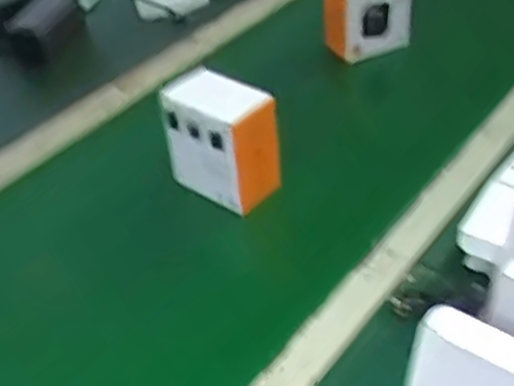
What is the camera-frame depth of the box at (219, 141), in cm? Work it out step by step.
Opposite edges: (221, 74), (222, 206)
Physical size parallel to the image plane ~ 14.1 cm
Size in pixels = sqrt((222 - 221)**2 + (206 - 74)**2) = 132 px
Focal length ~ 720 px
Distance = focal length * physical size / size in pixels = 720 * 14.1 / 132 = 76.9 cm
